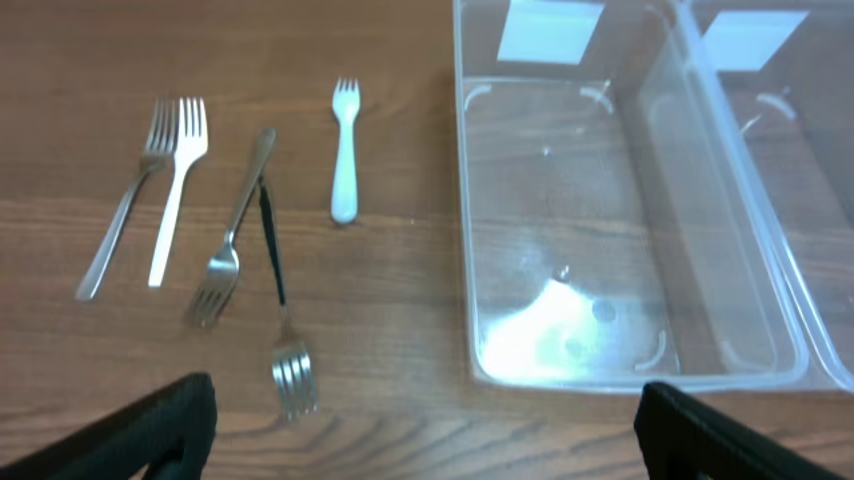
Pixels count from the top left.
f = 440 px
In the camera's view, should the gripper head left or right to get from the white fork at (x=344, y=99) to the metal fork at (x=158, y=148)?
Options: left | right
left
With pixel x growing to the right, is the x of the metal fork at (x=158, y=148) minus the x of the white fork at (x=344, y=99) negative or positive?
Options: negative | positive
negative
